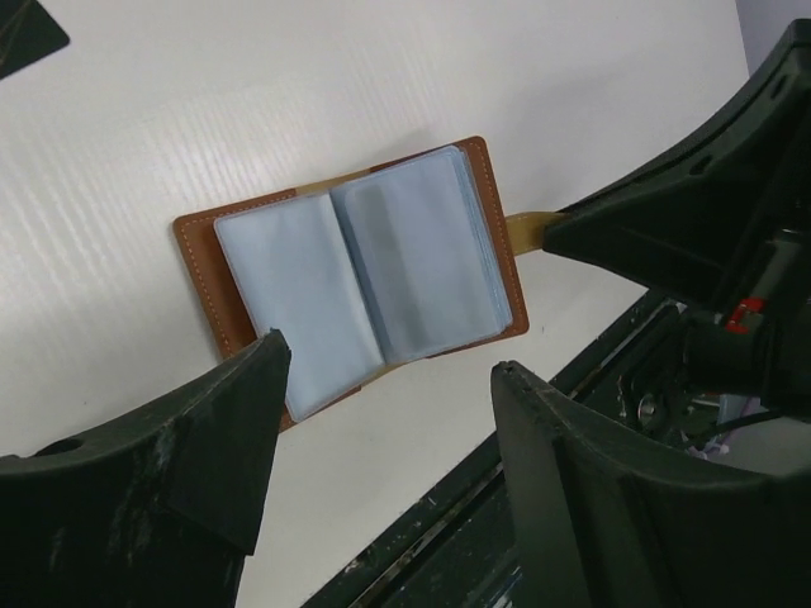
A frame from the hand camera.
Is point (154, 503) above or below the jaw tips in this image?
Below.
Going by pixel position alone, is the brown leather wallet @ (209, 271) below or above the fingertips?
Above.
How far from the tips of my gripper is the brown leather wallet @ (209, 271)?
Roughly 106 mm.
